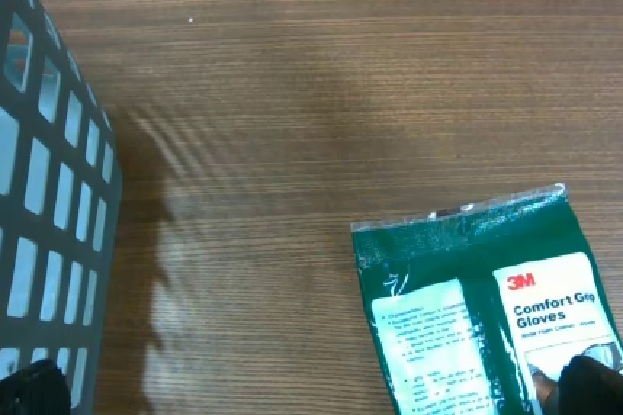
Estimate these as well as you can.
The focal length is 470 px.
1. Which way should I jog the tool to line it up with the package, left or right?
right
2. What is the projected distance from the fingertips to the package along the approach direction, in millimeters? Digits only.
144
